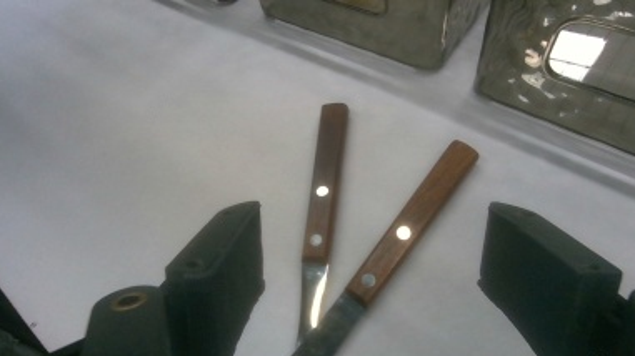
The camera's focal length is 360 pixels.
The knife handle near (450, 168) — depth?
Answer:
About 18.2 cm.
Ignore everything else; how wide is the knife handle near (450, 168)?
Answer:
About 1.4 cm.
